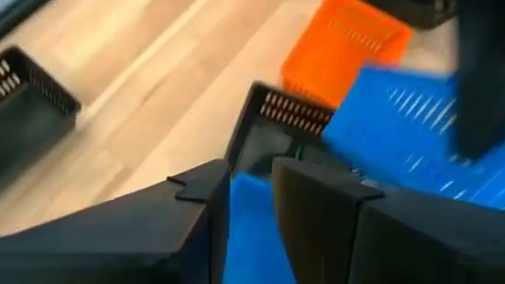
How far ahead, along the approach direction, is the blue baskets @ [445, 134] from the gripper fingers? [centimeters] about 7.7 cm
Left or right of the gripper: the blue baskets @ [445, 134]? right
